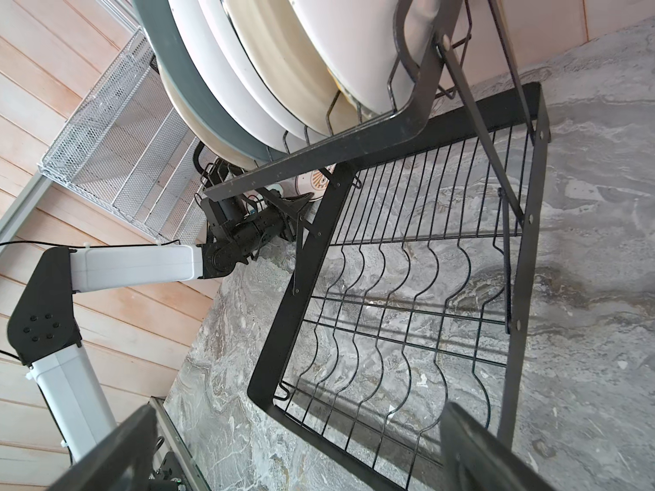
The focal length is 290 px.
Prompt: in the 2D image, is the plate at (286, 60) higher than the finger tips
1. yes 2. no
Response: 1. yes

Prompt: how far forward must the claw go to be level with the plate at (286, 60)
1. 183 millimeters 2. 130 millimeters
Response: 2. 130 millimeters

